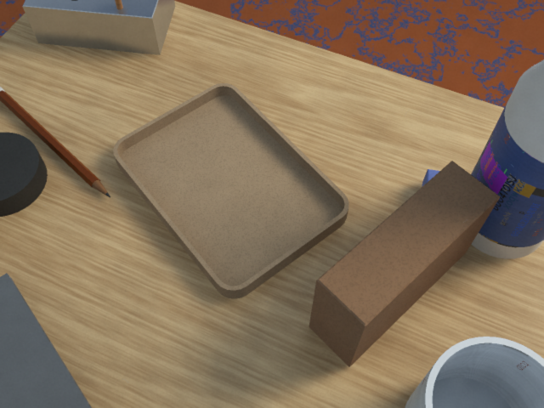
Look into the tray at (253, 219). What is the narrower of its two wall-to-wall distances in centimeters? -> 9
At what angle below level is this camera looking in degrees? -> 58
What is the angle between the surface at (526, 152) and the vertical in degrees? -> 1
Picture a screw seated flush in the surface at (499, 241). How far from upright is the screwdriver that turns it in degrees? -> 89
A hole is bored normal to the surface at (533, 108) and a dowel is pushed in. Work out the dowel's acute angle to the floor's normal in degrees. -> 65
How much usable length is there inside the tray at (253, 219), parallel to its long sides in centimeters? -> 13
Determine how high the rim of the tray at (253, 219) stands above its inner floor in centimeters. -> 1
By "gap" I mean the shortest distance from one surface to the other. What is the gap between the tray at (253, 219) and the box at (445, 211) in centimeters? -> 3
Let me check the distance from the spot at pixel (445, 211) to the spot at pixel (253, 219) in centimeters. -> 12
